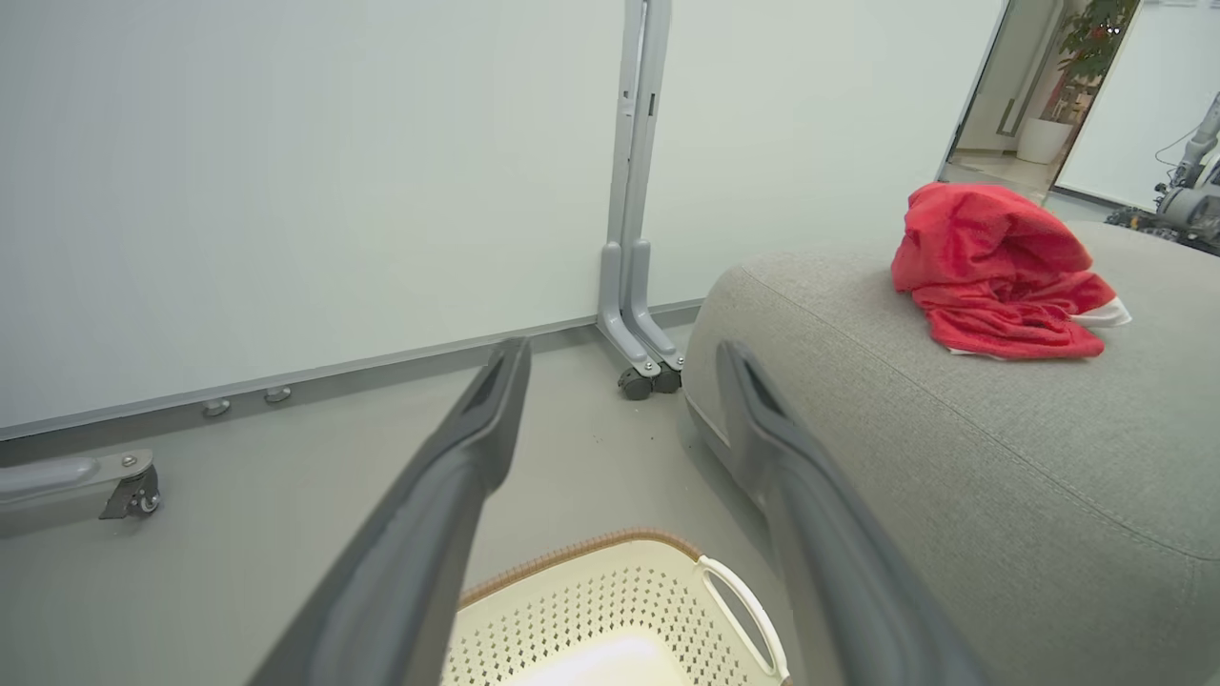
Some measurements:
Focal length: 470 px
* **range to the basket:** 49 cm
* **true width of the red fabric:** 14 cm
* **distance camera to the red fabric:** 41 cm
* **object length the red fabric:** 20 cm
